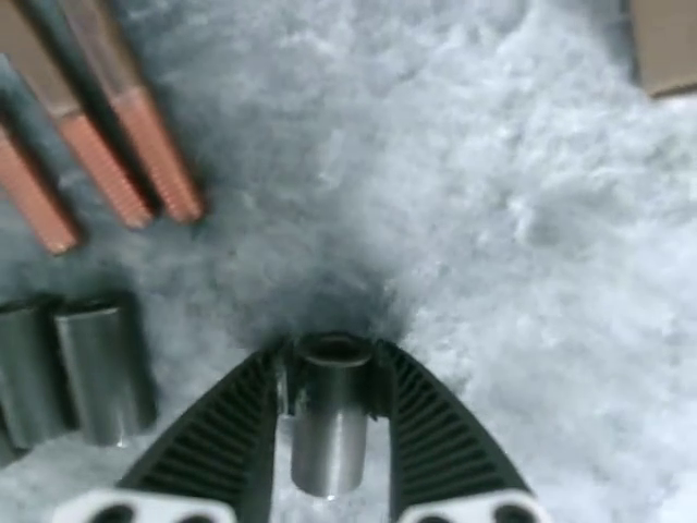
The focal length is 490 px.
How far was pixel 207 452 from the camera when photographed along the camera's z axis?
85 millimetres

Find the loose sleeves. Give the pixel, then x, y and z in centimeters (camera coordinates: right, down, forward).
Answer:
(75, 365), at (-7.0, 2.5, 12.1)

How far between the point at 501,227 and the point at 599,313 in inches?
1.24

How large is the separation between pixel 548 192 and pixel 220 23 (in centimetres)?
8.3

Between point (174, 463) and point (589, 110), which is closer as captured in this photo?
point (174, 463)

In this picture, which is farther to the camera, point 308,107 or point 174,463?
point 308,107

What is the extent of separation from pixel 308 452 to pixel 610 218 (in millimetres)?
87

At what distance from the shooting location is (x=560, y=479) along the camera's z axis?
0.13m

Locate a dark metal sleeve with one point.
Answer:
[330,421]

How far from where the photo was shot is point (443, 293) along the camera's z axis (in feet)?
0.40

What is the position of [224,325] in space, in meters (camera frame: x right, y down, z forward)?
(-0.036, 0.017, 0.131)

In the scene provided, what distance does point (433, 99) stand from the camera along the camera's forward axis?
0.362 ft

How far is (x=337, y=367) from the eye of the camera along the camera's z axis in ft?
0.35

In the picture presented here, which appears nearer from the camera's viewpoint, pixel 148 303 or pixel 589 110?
pixel 589 110

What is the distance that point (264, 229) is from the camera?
12.3 centimetres

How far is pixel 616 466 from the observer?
129 mm

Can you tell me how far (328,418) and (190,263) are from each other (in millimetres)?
54

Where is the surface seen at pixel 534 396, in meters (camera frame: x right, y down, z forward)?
(0.044, 0.034, 0.126)

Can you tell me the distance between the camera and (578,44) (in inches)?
4.09
